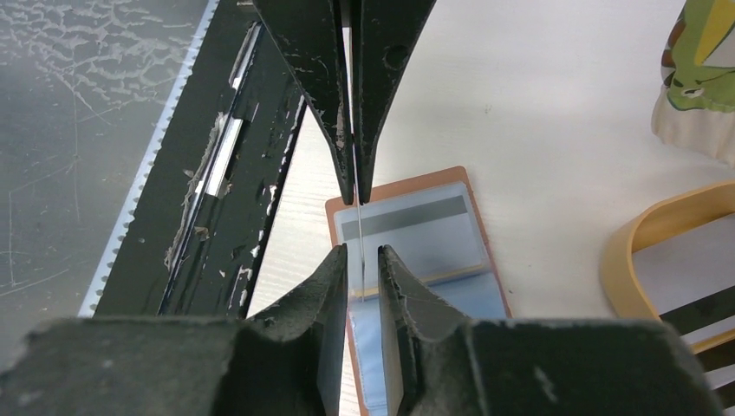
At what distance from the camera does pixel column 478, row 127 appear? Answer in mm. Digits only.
280
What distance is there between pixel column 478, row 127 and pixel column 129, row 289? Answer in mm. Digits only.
288
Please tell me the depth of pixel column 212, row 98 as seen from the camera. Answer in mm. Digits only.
324
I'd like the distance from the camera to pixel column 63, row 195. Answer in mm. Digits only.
316
